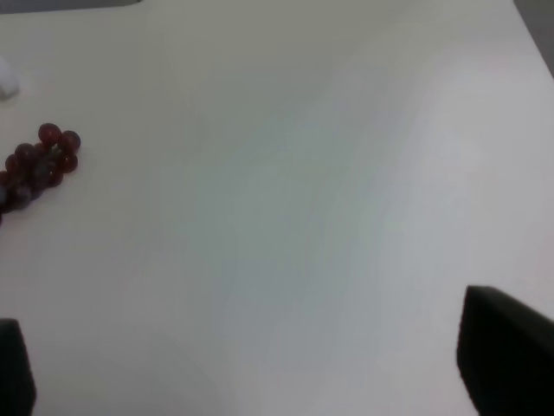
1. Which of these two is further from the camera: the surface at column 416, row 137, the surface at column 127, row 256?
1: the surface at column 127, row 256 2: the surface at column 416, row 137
2
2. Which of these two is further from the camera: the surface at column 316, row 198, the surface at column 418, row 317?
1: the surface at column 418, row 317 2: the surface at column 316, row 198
2
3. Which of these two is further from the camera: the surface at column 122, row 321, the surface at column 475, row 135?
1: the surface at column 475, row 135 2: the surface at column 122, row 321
1
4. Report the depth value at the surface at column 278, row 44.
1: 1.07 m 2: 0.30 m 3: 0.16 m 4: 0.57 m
4
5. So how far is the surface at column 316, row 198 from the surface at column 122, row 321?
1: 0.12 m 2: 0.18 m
2
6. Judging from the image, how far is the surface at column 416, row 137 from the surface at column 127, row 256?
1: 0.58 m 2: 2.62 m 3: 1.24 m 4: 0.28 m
4
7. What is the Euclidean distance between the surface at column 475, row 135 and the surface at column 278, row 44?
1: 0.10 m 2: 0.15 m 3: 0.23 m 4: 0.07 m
3
